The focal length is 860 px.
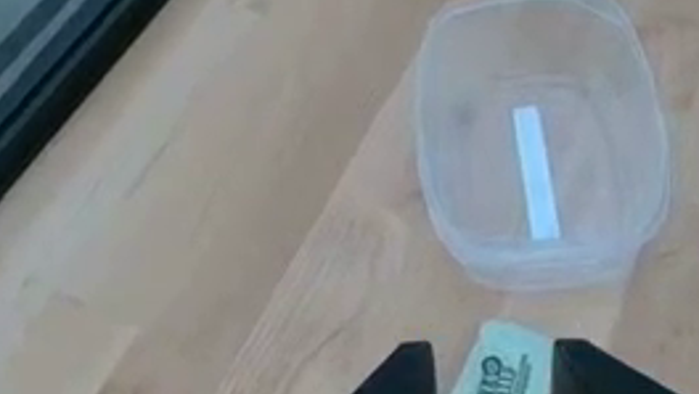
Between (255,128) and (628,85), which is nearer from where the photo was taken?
(628,85)

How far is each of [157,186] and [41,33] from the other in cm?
161.8

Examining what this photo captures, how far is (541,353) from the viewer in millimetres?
326

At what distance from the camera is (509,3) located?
391 millimetres

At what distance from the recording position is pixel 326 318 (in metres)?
0.36

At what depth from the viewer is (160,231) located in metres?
0.40

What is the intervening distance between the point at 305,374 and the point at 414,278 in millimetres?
60

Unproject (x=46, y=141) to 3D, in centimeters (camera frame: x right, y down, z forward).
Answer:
(-15.4, -2.8, 45.1)

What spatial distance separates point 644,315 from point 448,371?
0.263 feet

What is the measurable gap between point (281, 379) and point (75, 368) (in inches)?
3.54

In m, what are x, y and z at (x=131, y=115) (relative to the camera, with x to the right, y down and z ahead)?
(-0.112, -0.042, 0.454)

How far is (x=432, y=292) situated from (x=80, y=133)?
0.691 ft

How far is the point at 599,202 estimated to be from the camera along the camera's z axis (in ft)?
1.19

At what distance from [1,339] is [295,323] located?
0.428 ft

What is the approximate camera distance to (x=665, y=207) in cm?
35.9

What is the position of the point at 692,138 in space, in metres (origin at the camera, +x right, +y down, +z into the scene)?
(0.156, -0.026, 0.379)

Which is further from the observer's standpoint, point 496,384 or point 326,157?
point 326,157

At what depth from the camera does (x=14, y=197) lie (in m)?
0.43

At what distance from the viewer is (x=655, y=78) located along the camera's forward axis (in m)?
0.41

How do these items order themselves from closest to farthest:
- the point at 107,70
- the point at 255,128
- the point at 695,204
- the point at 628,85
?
the point at 695,204
the point at 628,85
the point at 255,128
the point at 107,70

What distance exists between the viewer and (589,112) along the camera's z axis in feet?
1.29

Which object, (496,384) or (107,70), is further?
(107,70)

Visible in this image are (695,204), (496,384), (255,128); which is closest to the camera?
(496,384)
